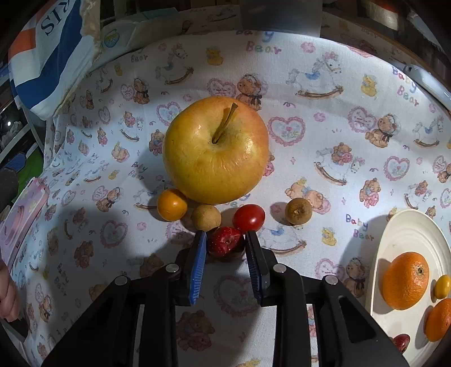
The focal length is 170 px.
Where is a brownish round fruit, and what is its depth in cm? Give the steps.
Location: (298, 211)
Opposite edges: (298, 197), (298, 225)
Size in pixels = 225 − 197 = 28 px
Real size ≈ 2.3 cm
Depth = focal length × real size ÷ size in pixels = 170 × 2.3 ÷ 28 = 14.0 cm
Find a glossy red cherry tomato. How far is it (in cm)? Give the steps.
Location: (249, 218)
Opposite edges: (232, 220), (265, 215)
Size in pixels = √((265 − 232)² + (220 − 215)²) = 33 px
Real size ≈ 2.6 cm
Depth = focal length × real size ÷ size in pixels = 170 × 2.6 ÷ 33 = 13.4 cm
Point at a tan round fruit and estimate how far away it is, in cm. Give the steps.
Location: (206, 218)
Opposite edges: (192, 223), (219, 211)
Size in pixels = √((219 − 192)² + (223 − 211)²) = 30 px
Real size ≈ 2.2 cm
Depth = focal length × real size ÷ size in pixels = 170 × 2.2 ÷ 30 = 12.5 cm
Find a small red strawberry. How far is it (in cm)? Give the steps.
Location: (226, 242)
Opposite edges: (215, 229), (231, 251)
Size in pixels = √((231 − 215)² + (251 − 229)²) = 27 px
Real size ≈ 1.9 cm
Depth = focal length × real size ÷ size in pixels = 170 × 1.9 ÷ 27 = 12.0 cm
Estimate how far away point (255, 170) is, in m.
0.119
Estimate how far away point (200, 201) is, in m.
0.131
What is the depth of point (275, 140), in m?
0.161
